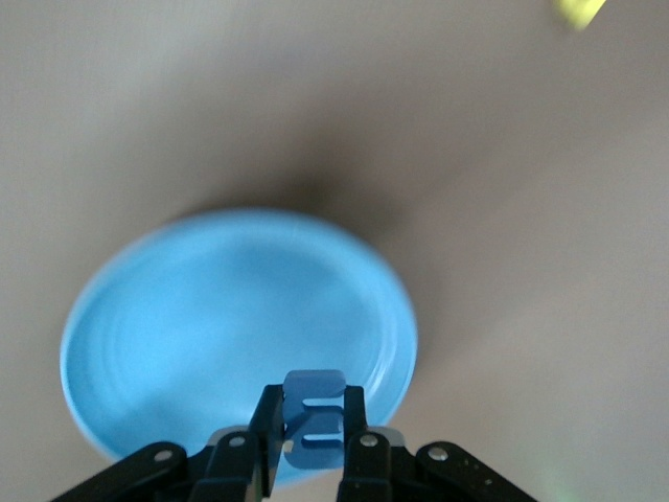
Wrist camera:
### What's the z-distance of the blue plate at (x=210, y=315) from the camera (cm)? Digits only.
23.2

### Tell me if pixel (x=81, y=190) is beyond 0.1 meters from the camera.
Yes.

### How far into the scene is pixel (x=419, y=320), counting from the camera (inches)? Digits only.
10.7

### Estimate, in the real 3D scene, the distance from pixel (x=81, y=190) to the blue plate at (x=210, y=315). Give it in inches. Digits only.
3.6

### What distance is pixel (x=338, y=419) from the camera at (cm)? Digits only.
14.4

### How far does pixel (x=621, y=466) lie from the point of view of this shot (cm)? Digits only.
40.0

